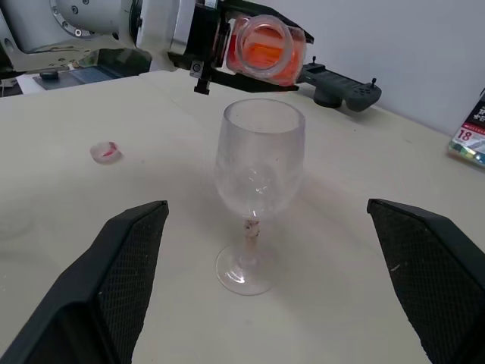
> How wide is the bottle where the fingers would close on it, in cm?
5.5 cm
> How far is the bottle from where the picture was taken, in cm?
20.7 cm
